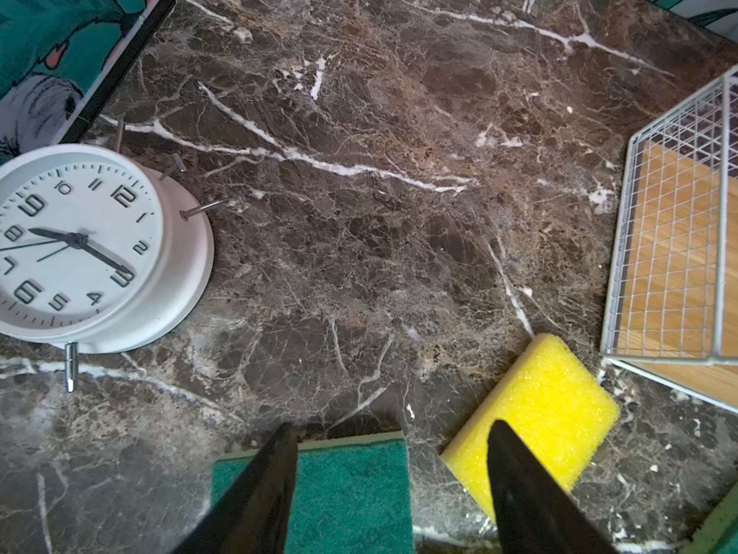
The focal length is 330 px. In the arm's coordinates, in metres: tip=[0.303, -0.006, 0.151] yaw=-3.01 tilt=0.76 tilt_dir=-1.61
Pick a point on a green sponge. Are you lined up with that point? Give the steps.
Green sponge: at (351, 491)
Spot straight below the gripper: (352, 388)
Gap right in the image ≈ -0.001 m
Gap up in the image ≈ -0.052 m
Image right, in the arm's axes = (cos(yaw), sin(yaw)) = (cos(-3.01), sin(-3.01)) = (-0.991, -0.131)
Image up, in the arm's axes = (-sin(yaw), cos(yaw)) = (0.131, -0.991)
Move = gap right × image right + gap up × image up = -0.001 × (-0.991, -0.131) + (-0.052) × (0.131, -0.991) = (-0.006, 0.052) m
Goal = tip + move = (0.303, -0.006) + (-0.006, 0.052) = (0.297, 0.046) m
Length of the move = √((-0.006)² + 0.052²) = 0.052 m
Lined up (within 0.02 m)? 0.052 ≥ 0.02, so no
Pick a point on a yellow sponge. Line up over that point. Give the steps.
Yellow sponge: at (538, 404)
Spot straight below the gripper: (352, 388)
Gap right in the image ≈ 0.126 m
Gap up in the image ≈ -0.010 m
Image right, in the arm's axes = (cos(yaw), sin(yaw)) = (cos(-3.01), sin(-3.01)) = (-0.991, -0.131)
Image up, in the arm's axes = (-sin(yaw), cos(yaw)) = (0.131, -0.991)
Move = gap right × image right + gap up × image up = 0.126 × (-0.991, -0.131) + (-0.010) × (0.131, -0.991) = (-0.126, -0.007) m
Goal = tip + move = (0.303, -0.006) + (-0.126, -0.007) = (0.177, -0.013) m
Length of the move = √((-0.126)² + (-0.007)²) = 0.126 m
Lined up already (within 0.02 m)? 0.126 ≥ 0.02, so no
